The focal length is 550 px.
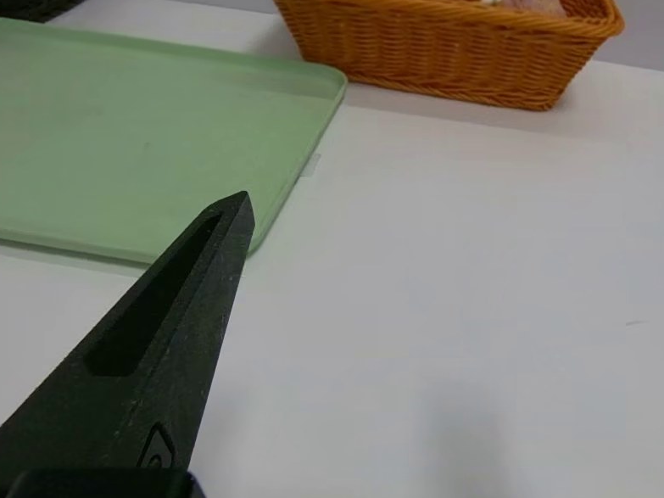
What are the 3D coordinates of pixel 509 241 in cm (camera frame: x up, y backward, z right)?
(0.4, -31.3, 10.4)

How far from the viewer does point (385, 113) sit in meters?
0.45

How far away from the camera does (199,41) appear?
22.03 inches

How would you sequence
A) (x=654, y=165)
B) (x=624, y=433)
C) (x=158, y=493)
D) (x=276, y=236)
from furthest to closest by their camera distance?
(x=654, y=165) → (x=276, y=236) → (x=624, y=433) → (x=158, y=493)

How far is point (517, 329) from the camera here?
25.6cm

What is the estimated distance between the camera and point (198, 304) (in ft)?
0.33

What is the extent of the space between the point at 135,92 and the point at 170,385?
1.351ft

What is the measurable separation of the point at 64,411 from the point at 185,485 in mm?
21

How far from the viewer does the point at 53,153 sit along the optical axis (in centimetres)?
37.2

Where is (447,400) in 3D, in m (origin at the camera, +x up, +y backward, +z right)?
(-0.063, -0.225, 0.048)

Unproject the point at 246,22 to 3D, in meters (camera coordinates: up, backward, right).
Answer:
(0.247, -0.616, -0.091)

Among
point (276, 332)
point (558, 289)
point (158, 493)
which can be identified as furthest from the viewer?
point (558, 289)

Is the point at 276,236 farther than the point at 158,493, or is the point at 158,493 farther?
the point at 276,236

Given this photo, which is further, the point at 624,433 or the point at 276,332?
the point at 276,332

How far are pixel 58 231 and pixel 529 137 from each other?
33.0 cm

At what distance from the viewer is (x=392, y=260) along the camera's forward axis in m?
0.30

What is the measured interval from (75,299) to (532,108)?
1.228 ft

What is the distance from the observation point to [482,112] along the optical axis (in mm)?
456

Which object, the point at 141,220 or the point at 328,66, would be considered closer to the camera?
the point at 141,220

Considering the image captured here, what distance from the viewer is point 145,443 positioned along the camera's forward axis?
0.263ft

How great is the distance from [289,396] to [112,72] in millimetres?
363

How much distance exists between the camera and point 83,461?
7.0cm

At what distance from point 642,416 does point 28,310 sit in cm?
27.0
